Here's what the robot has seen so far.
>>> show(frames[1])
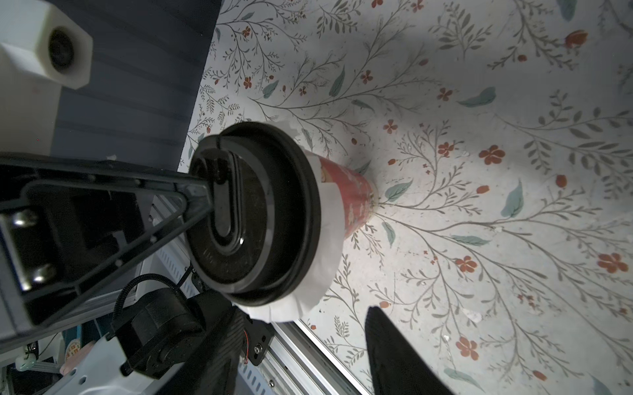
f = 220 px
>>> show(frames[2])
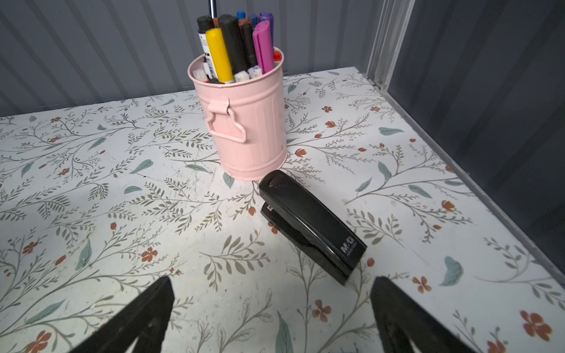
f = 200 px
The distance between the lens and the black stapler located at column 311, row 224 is 0.160 m.
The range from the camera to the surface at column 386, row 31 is 0.378 m.
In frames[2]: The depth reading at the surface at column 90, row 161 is 0.283 m.
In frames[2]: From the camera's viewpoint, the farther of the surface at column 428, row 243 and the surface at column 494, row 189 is the surface at column 494, row 189.
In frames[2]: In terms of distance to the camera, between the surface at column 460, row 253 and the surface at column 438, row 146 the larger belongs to the surface at column 438, row 146.
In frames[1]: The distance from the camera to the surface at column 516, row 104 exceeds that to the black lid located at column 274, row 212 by 0.098 m.
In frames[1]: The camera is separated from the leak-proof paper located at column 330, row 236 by 0.105 m.
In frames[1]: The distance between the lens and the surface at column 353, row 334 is 0.267 m.
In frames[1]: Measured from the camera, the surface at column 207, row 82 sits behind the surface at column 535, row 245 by 0.227 m.
